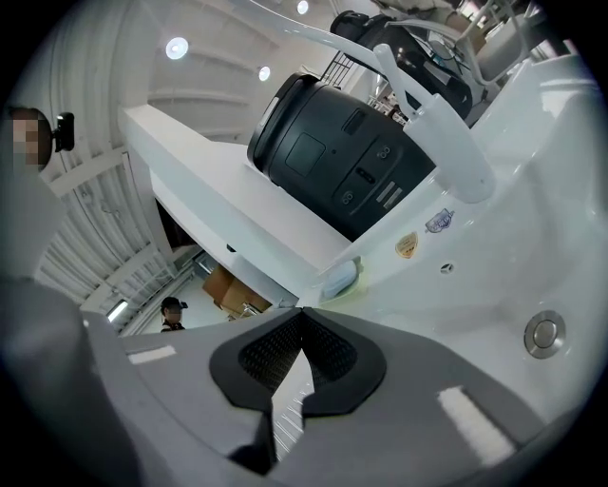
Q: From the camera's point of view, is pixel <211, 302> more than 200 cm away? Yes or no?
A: yes
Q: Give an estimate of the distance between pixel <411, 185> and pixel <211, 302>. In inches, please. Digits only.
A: 136.6
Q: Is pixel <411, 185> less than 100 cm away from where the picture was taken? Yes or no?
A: yes
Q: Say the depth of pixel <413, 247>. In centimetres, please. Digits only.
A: 16.8
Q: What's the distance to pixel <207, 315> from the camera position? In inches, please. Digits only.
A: 92.1
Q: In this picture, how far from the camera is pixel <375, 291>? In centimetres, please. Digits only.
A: 20.3
